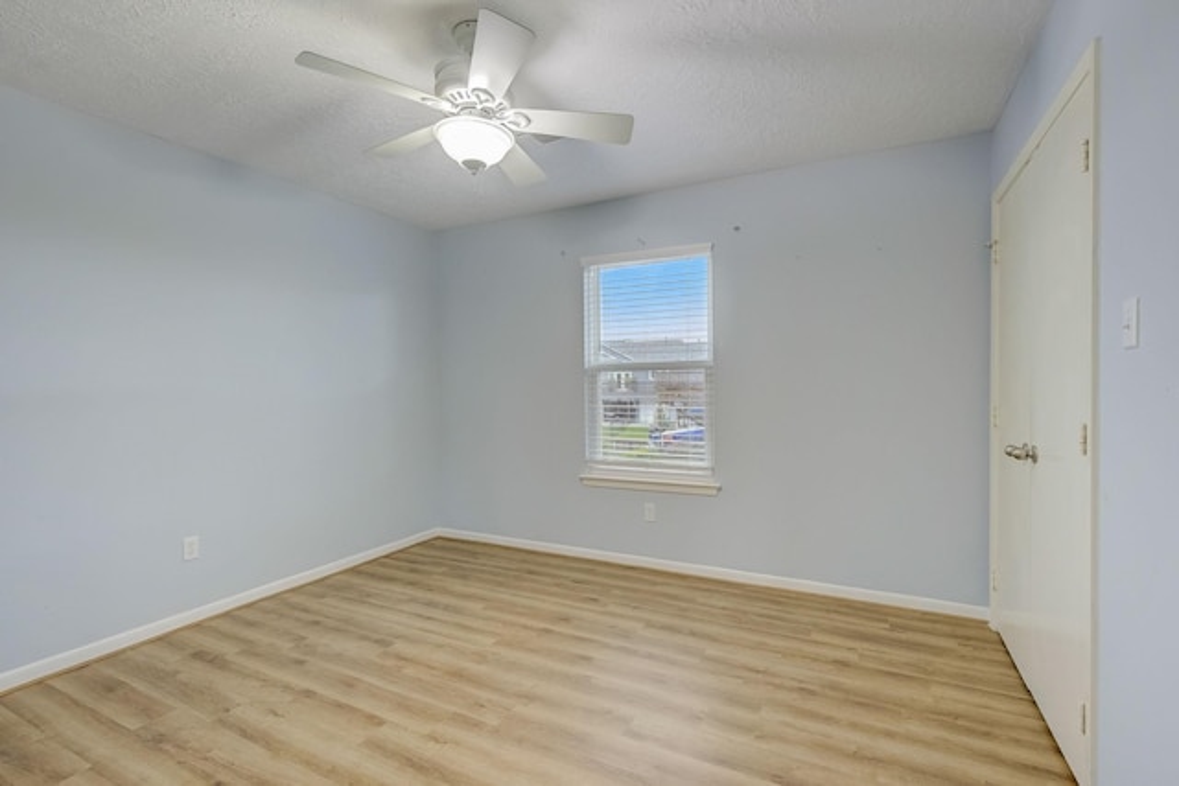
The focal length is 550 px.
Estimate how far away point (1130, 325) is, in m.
1.32
